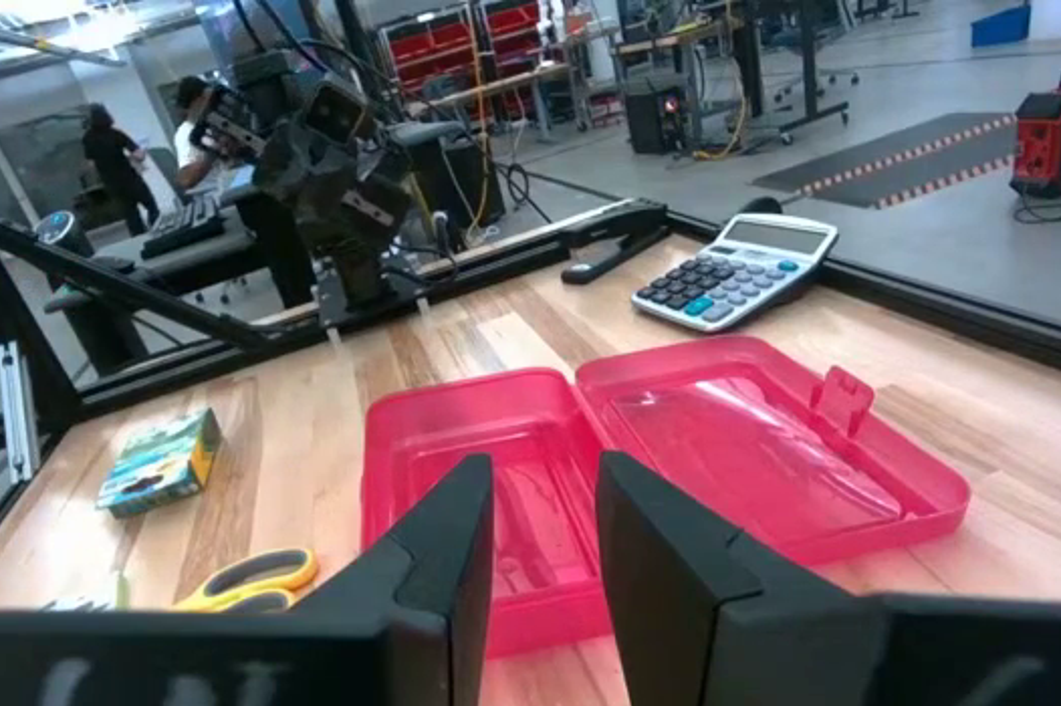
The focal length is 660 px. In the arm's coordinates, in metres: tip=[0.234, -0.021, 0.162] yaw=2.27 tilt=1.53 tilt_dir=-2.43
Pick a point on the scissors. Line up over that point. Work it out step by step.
Scissors: pixel (249, 587)
Spot straight below the gripper: below the picture
Error right in the picture ≈ -0.175 m
Error up in the picture ≈ 0.188 m
Picture right, in the arm's axes = (cos(yaw), sin(yaw)) = (cos(2.27), sin(2.27)) = (-0.644, 0.765)
Picture up, in the arm's axes = (-sin(yaw), cos(yaw)) = (-0.765, -0.644)
Move = error right · picture right + error up · picture up = -0.175 · (-0.644, 0.765) + 0.188 · (-0.765, -0.644) = (-0.031, -0.255) m
Target = tip + move = (0.234, -0.021) + (-0.031, -0.255) = (0.203, -0.276) m
Length of the move = √((-0.031)² + (-0.255)²) = 0.257 m
Already lined up (within 0.02 m)? 0.257 ≥ 0.02, so no
